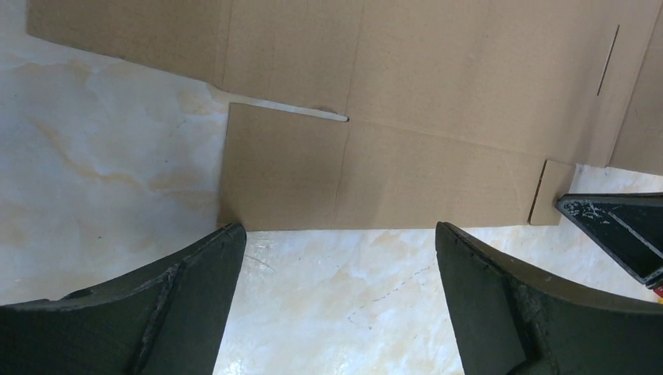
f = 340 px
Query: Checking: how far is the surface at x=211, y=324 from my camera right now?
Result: 114 mm
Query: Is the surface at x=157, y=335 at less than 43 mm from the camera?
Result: no
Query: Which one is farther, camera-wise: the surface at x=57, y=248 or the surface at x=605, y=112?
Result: the surface at x=605, y=112
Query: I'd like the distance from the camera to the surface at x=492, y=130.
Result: 230 mm
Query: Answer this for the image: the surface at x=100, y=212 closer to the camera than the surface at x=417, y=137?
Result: yes
